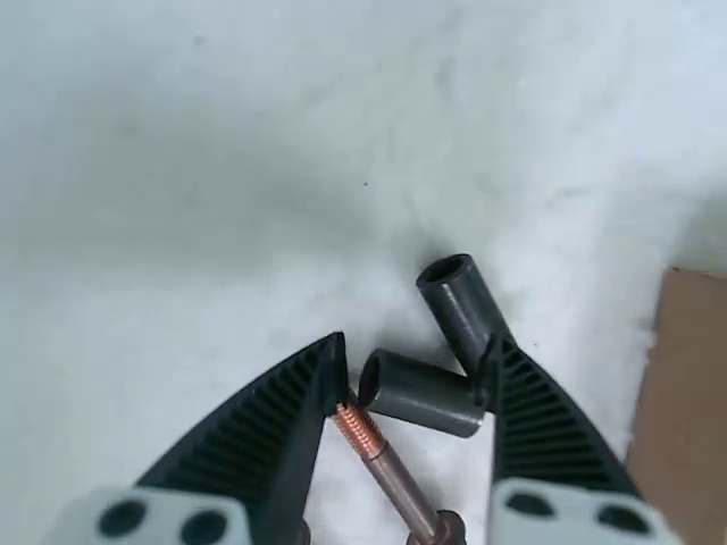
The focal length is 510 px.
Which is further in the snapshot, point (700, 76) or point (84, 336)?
point (700, 76)

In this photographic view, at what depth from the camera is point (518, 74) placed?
0.495ft

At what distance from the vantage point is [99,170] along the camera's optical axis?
0.13 meters

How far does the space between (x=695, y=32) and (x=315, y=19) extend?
0.12m

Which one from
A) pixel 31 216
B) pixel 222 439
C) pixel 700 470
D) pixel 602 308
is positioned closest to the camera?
pixel 222 439

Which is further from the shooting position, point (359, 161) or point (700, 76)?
point (700, 76)

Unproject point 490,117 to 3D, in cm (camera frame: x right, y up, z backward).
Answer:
(3.4, 4.6, -15.1)

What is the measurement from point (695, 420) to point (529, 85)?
0.366 feet

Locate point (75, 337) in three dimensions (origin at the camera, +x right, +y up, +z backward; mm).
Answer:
(-77, -16, -131)

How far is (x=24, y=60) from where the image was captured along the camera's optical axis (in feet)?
0.39

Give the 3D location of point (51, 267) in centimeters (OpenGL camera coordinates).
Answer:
(-8.0, 0.1, -12.7)

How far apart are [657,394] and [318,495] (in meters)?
0.11

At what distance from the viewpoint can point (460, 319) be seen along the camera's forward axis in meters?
0.14

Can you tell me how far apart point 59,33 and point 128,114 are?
0.075ft

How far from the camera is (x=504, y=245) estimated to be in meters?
0.16

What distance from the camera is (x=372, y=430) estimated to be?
147mm

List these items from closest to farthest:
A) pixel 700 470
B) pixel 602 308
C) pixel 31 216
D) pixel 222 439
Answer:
1. pixel 222 439
2. pixel 31 216
3. pixel 700 470
4. pixel 602 308

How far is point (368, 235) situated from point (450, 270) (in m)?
0.03

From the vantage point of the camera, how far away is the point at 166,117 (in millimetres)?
128

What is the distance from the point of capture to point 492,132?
152 mm

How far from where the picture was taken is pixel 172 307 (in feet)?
0.45

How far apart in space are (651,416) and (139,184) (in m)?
0.17

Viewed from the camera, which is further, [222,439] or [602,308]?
[602,308]
